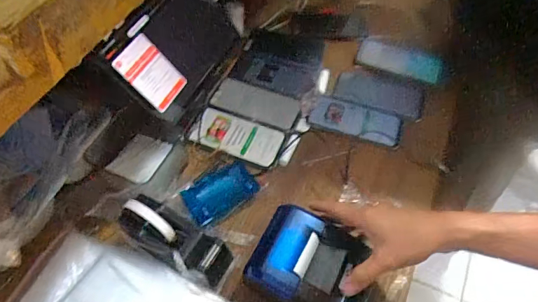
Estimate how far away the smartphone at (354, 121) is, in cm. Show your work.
Edges: (311, 109), (400, 133)
Real span parallel to the image plane: about 16.8 cm
Span in pixels = sqrt((400 - 311)^2 + (133 - 109)^2) = 92 px
Focal length: about 390 px
Distance from the camera = focal length * real span / span in pixels = 390 * 16.8 / 92 = 71.2 cm
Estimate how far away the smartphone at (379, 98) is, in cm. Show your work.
Edges: (337, 80), (423, 107)
Real span parallel to the image plane: about 17.4 cm
Span in pixels = sqrt((423 - 337)^2 + (107 - 80)^2) = 90 px
Distance from the camera = focal length * real span / span in pixels = 390 * 17.4 / 90 = 75.4 cm
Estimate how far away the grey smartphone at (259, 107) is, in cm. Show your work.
Edges: (216, 90), (297, 117)
Real span parallel to the image plane: about 15.8 cm
Span in pixels = sqrt((297 - 216)^2 + (117 - 90)^2) = 85 px
Distance from the camera = focal length * real span / span in pixels = 390 * 15.8 / 85 = 72.5 cm
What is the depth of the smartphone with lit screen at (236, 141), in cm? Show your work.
Edges: (194, 124), (277, 154)
Real span parallel to the image plane: about 15.5 cm
Span in pixels = sqrt((277 - 194)^2 + (154 - 124)^2) = 88 px
Distance from the camera = focal length * real span / span in pixels = 390 * 15.5 / 88 = 68.7 cm
